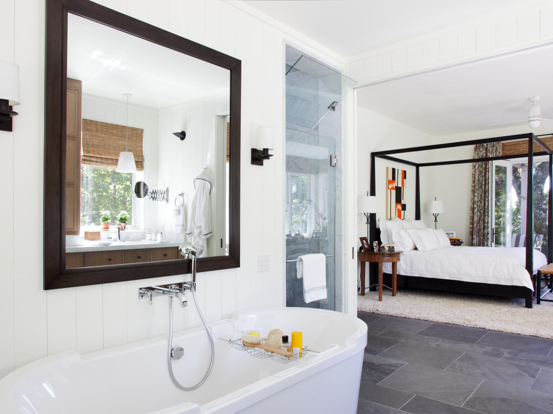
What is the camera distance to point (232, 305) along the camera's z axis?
250 centimetres

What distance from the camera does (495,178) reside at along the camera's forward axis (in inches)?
290

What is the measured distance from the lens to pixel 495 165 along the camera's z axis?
7.33 m

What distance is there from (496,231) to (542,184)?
1.09 meters

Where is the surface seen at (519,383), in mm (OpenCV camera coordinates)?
(1654, 1203, 2713)

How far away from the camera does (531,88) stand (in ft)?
16.1

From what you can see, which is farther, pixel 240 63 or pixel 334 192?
pixel 334 192

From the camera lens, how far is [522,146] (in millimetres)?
7055

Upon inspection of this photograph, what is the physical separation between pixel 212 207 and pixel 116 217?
0.61m

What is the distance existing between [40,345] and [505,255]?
5.14 m

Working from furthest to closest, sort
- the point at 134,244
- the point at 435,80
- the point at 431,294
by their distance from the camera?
the point at 431,294
the point at 435,80
the point at 134,244

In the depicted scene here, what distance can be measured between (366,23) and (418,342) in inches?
108

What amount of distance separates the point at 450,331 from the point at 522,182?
4503 mm

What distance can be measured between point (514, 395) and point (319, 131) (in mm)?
2308

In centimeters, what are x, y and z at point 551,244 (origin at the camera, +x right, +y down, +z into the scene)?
(425, 58, 616)

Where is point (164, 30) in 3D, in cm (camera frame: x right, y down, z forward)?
(-61, -97, 216)

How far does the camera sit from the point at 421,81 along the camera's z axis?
4663mm

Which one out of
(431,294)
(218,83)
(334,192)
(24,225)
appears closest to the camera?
(24,225)

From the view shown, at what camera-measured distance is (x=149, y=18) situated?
209 centimetres

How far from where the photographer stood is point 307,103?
3.17 m

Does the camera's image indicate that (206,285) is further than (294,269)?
No

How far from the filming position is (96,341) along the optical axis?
1844 millimetres

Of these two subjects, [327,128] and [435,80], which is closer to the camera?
[327,128]
